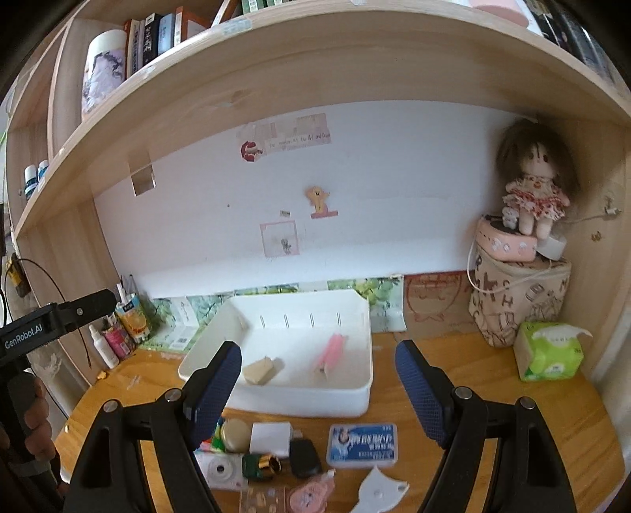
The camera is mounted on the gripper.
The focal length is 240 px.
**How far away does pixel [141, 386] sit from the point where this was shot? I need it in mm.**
406 mm

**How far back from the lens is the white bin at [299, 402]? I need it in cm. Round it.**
30 cm

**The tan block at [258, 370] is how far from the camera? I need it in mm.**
405 mm

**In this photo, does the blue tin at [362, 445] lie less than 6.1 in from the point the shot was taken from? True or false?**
false

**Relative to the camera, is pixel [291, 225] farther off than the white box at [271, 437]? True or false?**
true

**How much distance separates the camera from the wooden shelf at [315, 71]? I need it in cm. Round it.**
30 cm

